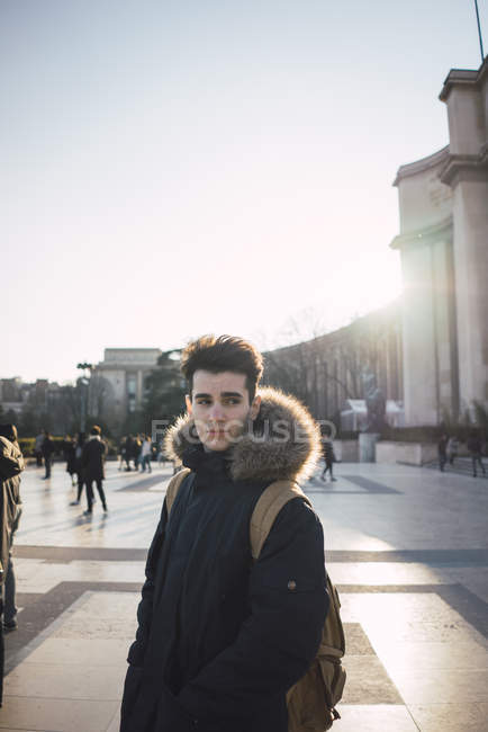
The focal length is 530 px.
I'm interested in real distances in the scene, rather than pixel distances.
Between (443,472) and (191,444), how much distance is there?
21.8 meters

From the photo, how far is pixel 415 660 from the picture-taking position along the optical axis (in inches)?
145

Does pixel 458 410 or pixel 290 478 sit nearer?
pixel 290 478

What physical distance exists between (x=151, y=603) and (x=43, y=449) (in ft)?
62.4

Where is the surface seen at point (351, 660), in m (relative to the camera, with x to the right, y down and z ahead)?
(0.75, 2.05, 3.68)

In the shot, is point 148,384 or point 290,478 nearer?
point 290,478

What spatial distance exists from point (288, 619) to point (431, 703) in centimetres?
233

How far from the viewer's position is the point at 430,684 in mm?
3332

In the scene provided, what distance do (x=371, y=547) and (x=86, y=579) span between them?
3.66m

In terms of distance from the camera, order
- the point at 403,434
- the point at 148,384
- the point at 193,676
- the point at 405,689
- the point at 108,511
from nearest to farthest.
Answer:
the point at 193,676 → the point at 405,689 → the point at 108,511 → the point at 403,434 → the point at 148,384

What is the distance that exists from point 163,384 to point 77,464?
43470 millimetres

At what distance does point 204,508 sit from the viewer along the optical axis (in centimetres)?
172

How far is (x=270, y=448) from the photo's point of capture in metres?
1.68

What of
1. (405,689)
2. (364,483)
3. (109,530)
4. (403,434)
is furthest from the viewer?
(403,434)

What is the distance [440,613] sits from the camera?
460 cm

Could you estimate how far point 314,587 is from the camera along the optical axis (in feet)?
4.87

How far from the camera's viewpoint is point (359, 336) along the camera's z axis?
54812 millimetres

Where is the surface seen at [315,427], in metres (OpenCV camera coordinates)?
(0.25, 0.22, 1.87)

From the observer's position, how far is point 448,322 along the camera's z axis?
39.0 metres

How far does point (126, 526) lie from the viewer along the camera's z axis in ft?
29.4

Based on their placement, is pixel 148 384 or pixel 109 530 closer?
pixel 109 530

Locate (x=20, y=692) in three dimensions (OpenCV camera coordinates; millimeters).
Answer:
(-1374, 2005, 3256)

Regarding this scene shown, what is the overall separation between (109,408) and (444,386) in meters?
50.5
